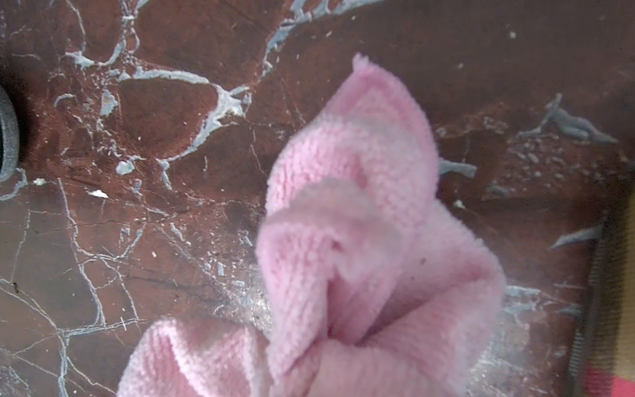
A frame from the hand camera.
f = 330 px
**What's the distance from my viewpoint to pixel column 563, row 221?**
125 mm.

**Range to pixel column 126, row 276?**
195 mm.

**So how far away from us is pixel column 277, row 100 in this picture?**
148 mm.

**distance from camera to pixel column 478, row 392?**
145 mm.

**Depth reading at pixel column 55, row 369?**
237 mm.

